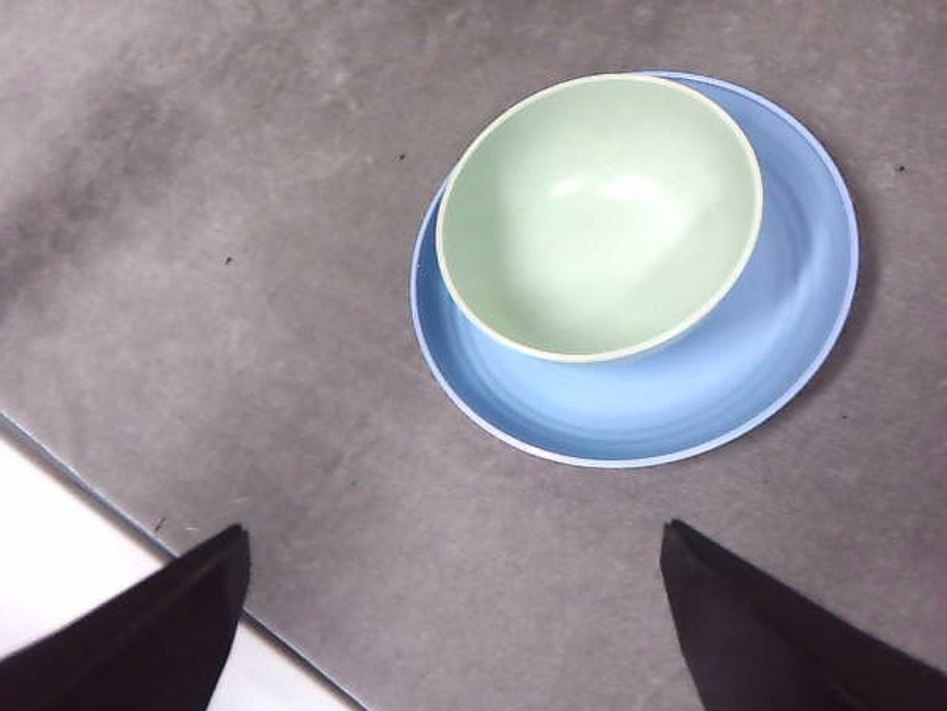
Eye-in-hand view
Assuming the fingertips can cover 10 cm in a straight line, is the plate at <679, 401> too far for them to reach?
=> yes
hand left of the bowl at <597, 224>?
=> yes
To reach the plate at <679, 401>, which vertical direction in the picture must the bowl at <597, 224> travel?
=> down
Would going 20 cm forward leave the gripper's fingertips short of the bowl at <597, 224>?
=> yes
